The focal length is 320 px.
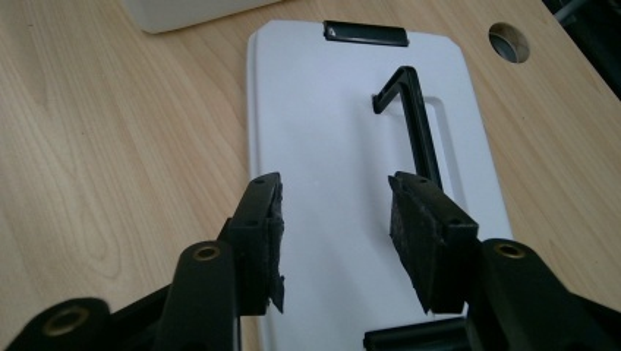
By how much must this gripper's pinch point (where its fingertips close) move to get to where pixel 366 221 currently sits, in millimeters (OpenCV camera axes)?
(27, 22, 86)

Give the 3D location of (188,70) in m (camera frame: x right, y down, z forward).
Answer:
(-0.089, -0.076, 0.231)

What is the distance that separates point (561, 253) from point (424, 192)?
0.255m

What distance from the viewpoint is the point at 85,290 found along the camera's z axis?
179 millimetres

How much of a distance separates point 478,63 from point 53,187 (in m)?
0.354

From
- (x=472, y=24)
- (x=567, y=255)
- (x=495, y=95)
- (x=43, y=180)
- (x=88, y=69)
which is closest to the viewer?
(x=43, y=180)

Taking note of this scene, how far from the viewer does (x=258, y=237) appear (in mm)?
73

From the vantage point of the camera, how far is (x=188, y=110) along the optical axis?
0.729 feet

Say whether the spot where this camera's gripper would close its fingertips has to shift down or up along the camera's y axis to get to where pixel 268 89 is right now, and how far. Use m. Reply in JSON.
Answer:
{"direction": "up", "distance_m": 0.063}

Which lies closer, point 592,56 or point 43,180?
point 43,180

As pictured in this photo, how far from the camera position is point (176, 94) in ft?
0.733

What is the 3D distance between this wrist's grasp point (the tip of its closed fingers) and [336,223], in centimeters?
8.5

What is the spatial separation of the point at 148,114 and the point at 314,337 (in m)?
0.176

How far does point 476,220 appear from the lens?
0.218 meters

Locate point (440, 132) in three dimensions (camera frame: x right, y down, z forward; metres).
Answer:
(0.099, -0.032, 0.241)

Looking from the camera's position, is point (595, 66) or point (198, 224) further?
point (595, 66)

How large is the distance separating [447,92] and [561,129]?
14.8 cm

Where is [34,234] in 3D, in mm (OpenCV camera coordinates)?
(-158, 34, 181)

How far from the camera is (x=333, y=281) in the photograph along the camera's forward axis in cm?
18.3

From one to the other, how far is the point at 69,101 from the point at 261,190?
0.190 meters

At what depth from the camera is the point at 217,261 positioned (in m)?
0.067

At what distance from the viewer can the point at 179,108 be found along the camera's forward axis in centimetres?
22.1

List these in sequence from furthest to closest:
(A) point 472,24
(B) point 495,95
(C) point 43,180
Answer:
(A) point 472,24 > (B) point 495,95 > (C) point 43,180

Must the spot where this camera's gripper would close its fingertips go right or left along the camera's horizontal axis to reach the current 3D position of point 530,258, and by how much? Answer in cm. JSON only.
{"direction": "right", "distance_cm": 3.7}

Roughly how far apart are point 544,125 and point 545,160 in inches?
1.46

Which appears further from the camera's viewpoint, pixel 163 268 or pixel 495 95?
pixel 495 95

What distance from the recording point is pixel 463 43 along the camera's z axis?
307 millimetres
